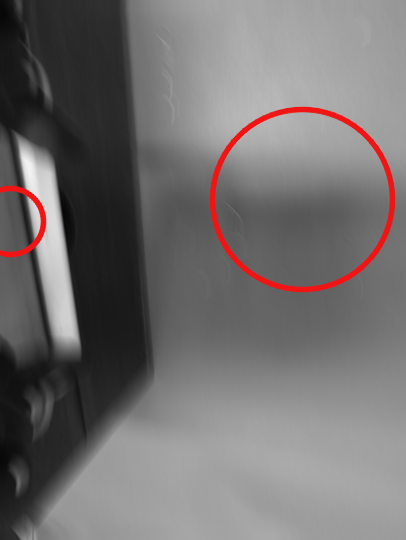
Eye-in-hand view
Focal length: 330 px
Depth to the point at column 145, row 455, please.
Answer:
~385 mm
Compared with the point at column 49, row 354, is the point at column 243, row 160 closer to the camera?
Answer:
no
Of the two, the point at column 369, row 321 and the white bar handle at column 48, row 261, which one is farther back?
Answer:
the point at column 369, row 321
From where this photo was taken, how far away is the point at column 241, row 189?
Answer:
~268 mm
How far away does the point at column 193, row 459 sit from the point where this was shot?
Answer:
~364 mm
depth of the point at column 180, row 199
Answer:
~285 mm
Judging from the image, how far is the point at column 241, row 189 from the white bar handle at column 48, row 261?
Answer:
~169 mm
